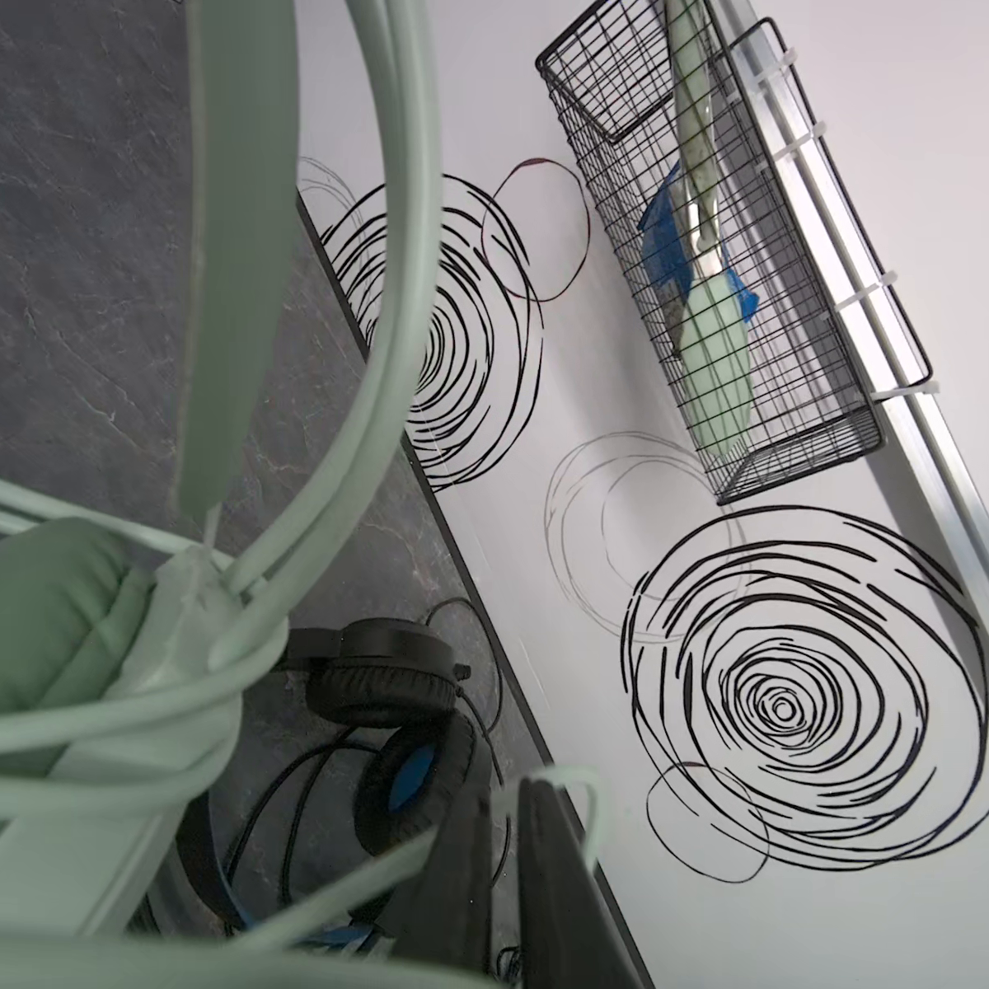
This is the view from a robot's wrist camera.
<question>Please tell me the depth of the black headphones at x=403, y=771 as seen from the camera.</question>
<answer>15.6 in.</answer>
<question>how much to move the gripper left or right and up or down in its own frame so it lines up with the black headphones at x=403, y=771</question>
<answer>Left 2.6 in, down 10.1 in.</answer>
